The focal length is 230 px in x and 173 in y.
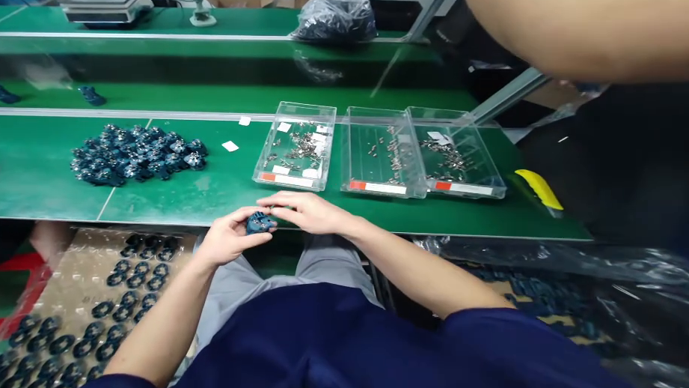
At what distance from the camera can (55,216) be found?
0.344m

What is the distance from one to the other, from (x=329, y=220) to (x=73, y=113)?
0.895 m

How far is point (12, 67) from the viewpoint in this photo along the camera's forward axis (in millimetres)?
773

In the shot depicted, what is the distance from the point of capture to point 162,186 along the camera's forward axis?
0.449 meters

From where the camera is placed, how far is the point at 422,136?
2.453ft

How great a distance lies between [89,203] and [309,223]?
0.502 metres

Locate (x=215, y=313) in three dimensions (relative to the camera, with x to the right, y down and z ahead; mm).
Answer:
(-268, 337, 485)

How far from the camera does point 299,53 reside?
954 millimetres

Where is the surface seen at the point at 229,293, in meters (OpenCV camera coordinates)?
(-0.248, 0.294, 0.506)

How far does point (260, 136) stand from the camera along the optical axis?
595 mm

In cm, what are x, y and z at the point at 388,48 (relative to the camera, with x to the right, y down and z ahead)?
(19.4, -82.7, 103.7)

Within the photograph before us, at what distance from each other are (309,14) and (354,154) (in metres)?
0.778

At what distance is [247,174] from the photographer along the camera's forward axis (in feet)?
1.727

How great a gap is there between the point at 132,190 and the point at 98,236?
0.476 m

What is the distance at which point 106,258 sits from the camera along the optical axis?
0.619 metres

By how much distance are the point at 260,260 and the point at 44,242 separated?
0.854 metres

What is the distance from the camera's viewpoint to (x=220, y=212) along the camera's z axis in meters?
0.463
